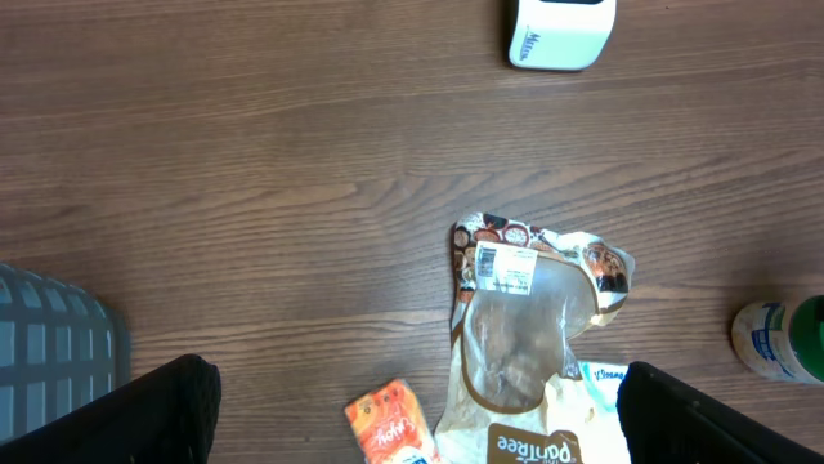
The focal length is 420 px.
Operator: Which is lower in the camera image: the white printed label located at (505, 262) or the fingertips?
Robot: the fingertips
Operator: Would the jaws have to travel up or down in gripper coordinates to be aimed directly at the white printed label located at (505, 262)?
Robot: down
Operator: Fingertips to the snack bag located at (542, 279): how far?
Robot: 24 centimetres
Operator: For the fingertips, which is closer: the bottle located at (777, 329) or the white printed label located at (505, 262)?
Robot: the white printed label
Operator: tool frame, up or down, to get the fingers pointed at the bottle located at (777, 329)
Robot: down
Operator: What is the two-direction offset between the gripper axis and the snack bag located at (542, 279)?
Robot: 10 centimetres to the right; 10 centimetres down
